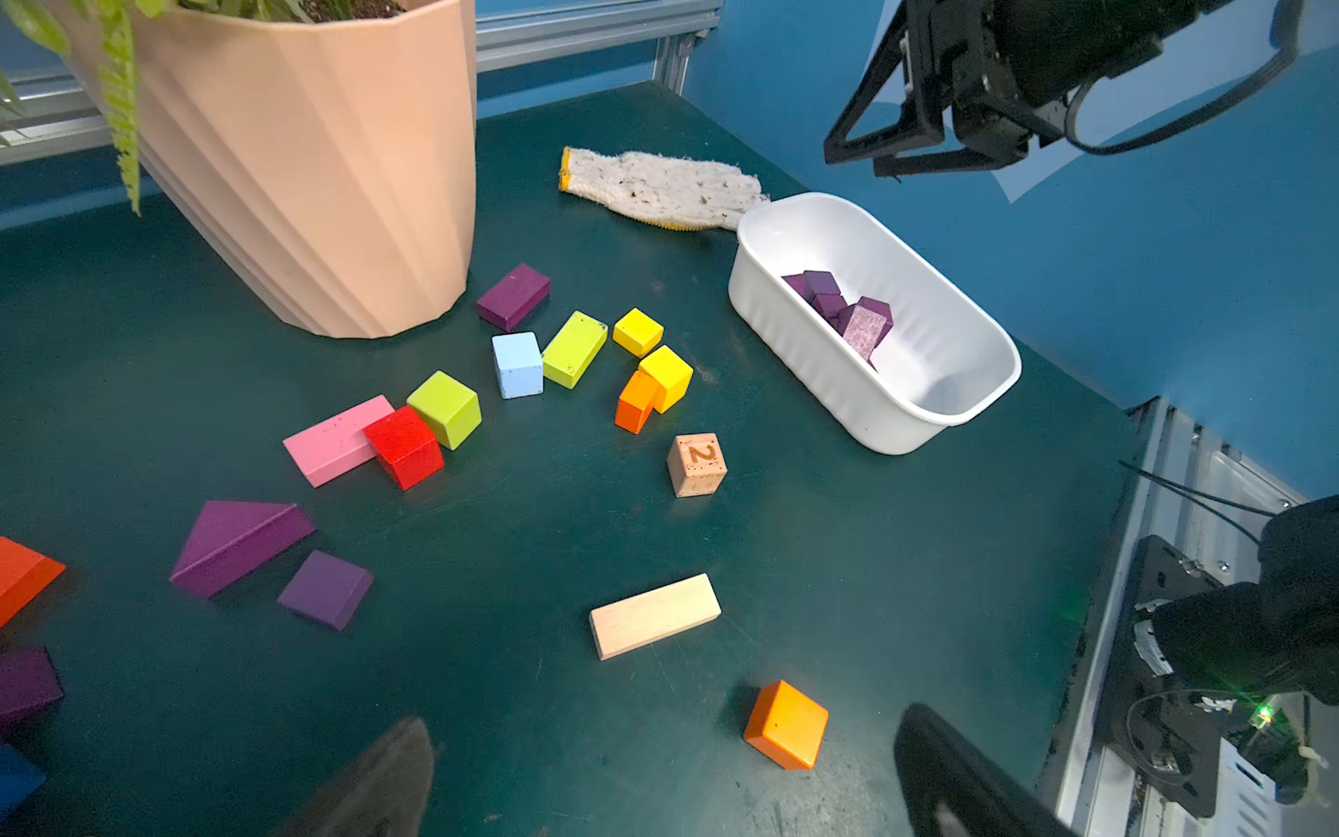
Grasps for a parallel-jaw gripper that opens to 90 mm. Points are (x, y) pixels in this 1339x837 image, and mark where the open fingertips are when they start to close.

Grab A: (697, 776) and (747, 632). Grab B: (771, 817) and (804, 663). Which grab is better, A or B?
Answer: B

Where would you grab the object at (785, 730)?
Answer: [[719, 677], [843, 752]]

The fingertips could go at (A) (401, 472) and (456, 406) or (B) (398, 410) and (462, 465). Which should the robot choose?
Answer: B

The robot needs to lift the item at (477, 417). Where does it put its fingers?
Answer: [[355, 432], [451, 492]]

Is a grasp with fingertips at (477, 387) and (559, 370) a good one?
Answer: Yes

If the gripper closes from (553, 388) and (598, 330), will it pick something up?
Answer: No

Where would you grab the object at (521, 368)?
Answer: [[483, 378], [555, 370]]

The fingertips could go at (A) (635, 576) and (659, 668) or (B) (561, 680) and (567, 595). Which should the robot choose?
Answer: A

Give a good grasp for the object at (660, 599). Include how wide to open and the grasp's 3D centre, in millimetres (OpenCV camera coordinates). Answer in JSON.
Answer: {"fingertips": [[640, 579], [666, 661]], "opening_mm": 46, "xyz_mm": [-4, 90, 277]}

